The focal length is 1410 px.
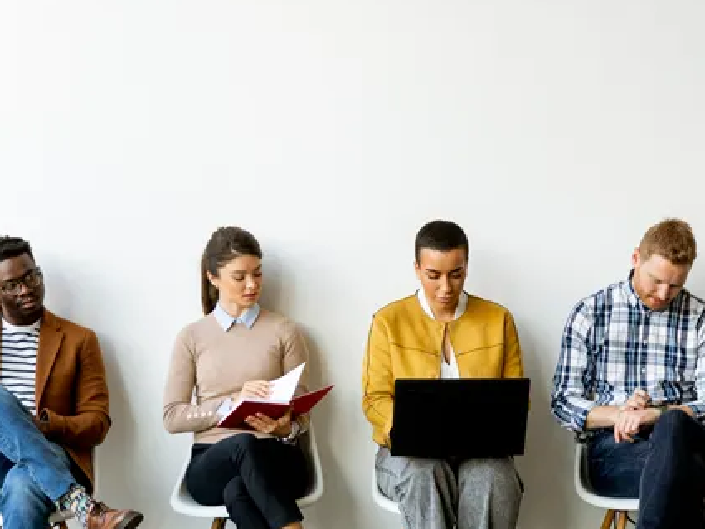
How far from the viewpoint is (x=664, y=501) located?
3.81 meters

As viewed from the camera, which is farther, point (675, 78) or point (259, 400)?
point (675, 78)

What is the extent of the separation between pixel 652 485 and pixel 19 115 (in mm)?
2299

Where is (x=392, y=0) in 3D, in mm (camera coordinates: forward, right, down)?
(4731, 134, -875)

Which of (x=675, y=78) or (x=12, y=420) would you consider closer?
(x=12, y=420)

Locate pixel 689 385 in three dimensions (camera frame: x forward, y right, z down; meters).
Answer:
(4.45, 1.08, 0.39)

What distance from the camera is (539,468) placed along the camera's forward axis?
15.6 ft

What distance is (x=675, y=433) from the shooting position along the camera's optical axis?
389cm

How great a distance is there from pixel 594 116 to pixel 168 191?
146 cm

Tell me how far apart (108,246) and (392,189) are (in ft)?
3.07

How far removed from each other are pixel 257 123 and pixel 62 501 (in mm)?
1434

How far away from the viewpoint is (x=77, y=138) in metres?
4.61

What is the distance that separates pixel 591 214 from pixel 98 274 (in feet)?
5.41

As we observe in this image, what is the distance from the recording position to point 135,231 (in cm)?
463

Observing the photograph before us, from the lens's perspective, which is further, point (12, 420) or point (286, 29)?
point (286, 29)

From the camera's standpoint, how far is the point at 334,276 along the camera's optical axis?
470cm

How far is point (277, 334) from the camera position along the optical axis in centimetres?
455

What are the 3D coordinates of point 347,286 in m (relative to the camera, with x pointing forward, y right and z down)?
(4.70, -0.02, 0.07)

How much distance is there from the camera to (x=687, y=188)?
15.8 ft

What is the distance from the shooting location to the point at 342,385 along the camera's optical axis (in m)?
4.71

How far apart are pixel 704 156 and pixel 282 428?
1761 mm
